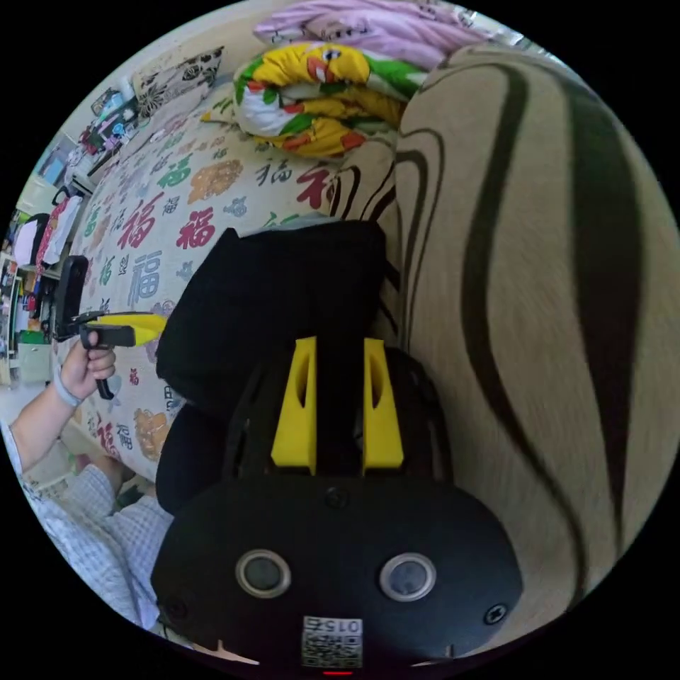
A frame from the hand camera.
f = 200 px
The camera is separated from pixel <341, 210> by 29.0cm.
